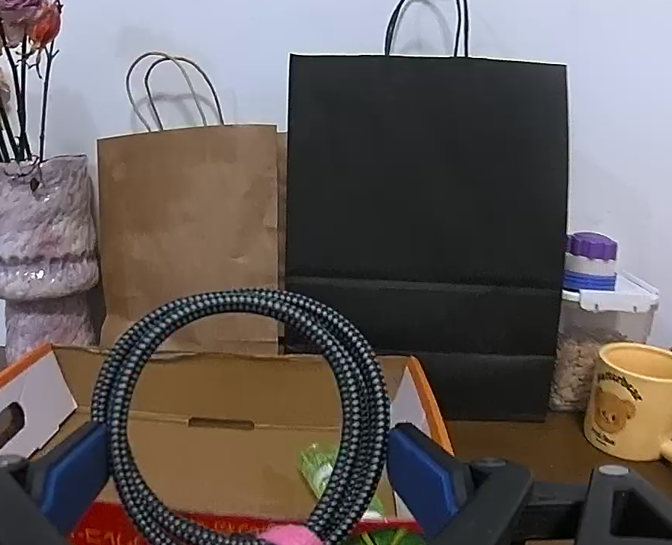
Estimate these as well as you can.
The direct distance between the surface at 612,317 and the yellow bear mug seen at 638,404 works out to 10 cm.
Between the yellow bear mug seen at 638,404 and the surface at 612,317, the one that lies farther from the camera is the surface at 612,317.
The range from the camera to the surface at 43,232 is 52 cm.
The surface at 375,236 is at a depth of 50 cm.
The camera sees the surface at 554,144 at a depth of 47 cm.
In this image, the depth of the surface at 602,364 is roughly 46 cm.
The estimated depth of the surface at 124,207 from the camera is 58 cm.
